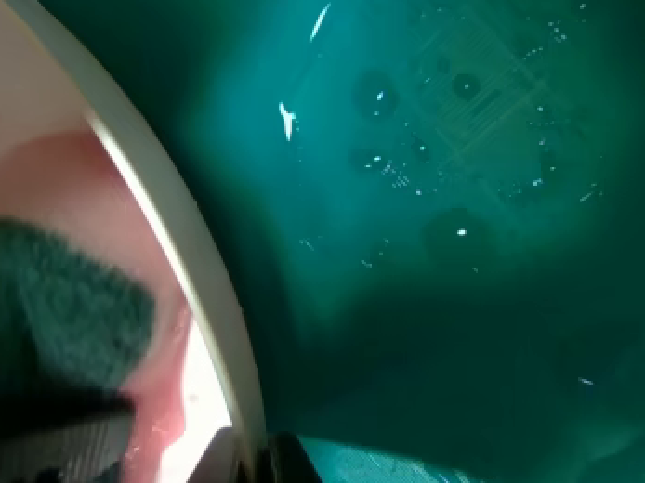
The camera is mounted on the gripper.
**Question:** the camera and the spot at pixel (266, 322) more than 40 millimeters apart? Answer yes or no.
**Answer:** yes

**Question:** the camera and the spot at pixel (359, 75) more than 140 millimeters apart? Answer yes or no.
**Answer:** no

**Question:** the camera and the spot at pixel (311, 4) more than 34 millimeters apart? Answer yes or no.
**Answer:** yes

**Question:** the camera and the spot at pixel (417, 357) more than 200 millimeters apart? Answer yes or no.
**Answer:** no

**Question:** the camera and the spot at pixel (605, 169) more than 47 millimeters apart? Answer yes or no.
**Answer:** yes

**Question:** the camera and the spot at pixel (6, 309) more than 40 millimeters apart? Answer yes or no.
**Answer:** yes

